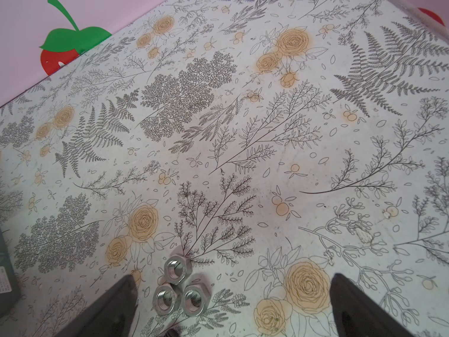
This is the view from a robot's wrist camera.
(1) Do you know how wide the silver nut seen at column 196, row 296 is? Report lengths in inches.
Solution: Somewhere near 1.1 in.
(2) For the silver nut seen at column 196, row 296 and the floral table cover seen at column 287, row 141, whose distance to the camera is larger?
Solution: The floral table cover is the more distant one.
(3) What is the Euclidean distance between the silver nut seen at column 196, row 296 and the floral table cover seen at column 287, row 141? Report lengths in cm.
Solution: Somewhere around 17.5 cm.
